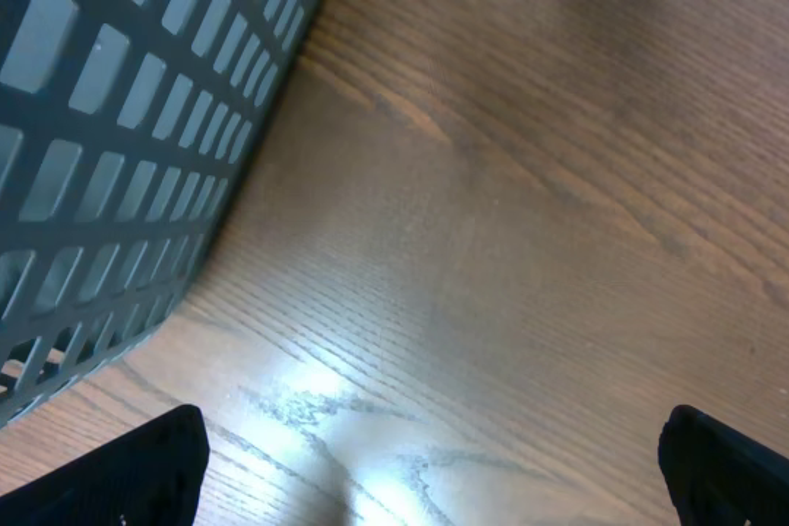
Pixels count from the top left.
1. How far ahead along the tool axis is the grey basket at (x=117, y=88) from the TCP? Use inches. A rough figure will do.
3 in
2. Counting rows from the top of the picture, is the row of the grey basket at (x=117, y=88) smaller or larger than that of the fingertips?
smaller
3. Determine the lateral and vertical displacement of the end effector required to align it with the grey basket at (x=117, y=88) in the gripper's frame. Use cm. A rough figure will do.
10 cm to the left, then 6 cm up
